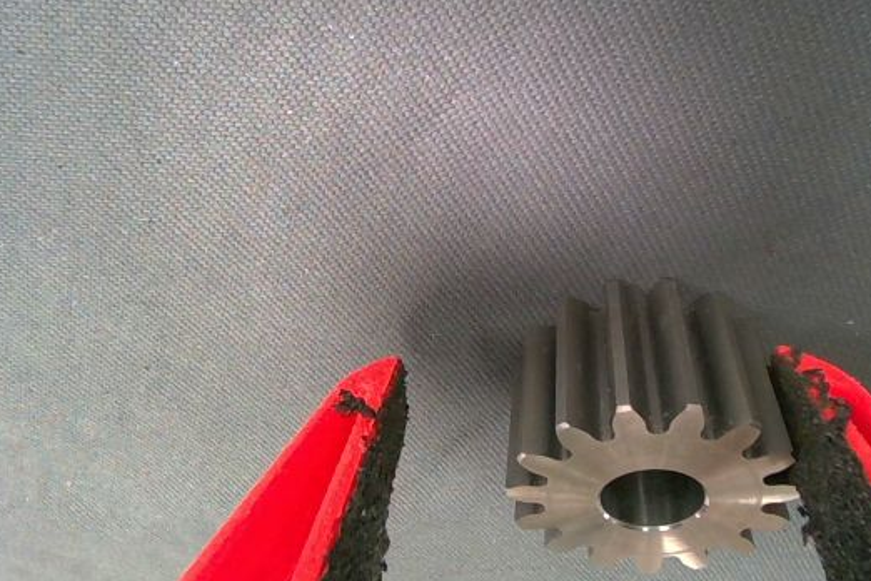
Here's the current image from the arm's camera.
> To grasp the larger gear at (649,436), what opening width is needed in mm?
35 millimetres.
